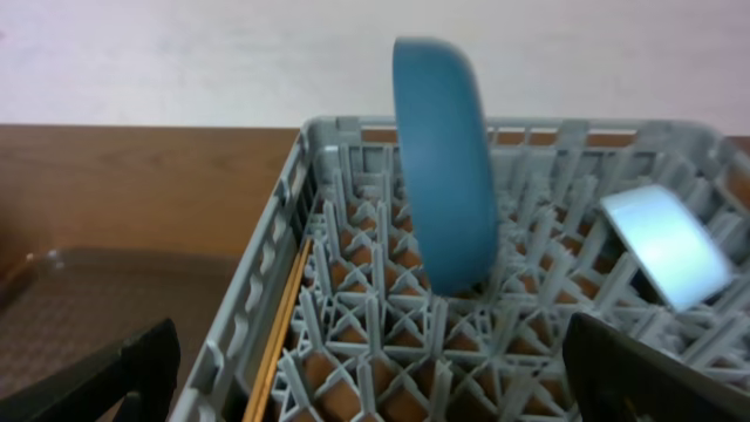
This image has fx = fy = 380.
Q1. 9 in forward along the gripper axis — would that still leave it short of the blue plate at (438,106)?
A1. No

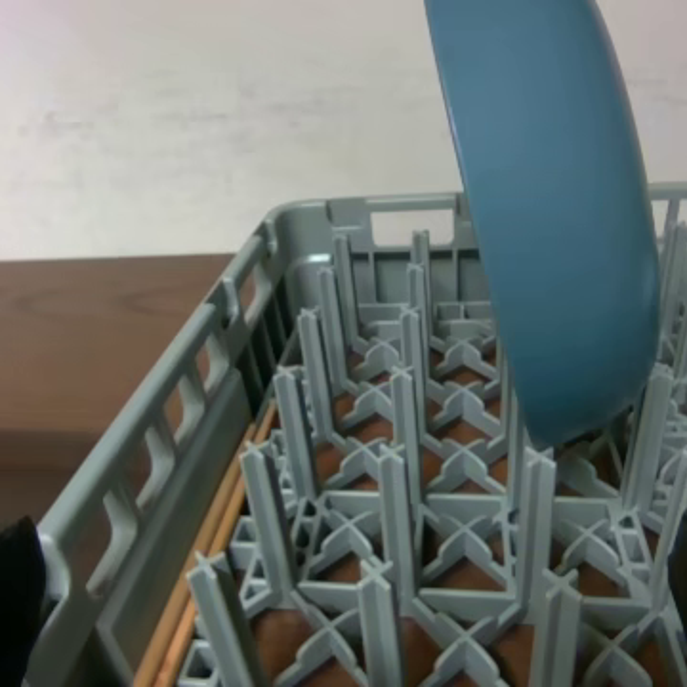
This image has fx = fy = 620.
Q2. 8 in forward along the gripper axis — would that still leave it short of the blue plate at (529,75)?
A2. No

